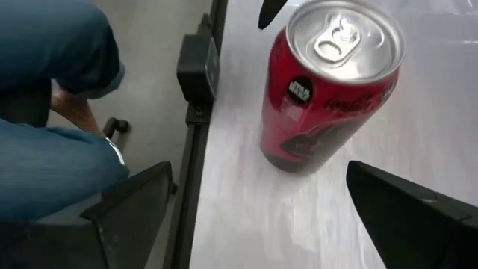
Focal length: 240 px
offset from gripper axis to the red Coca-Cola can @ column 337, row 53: Right 33 mm; up 52 mm.
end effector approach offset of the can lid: 21 mm.
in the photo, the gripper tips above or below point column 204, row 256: Above.
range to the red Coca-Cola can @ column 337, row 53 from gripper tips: 64 mm.
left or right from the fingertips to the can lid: Right.
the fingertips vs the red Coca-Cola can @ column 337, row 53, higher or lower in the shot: Lower.
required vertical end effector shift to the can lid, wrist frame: Up 57 mm.
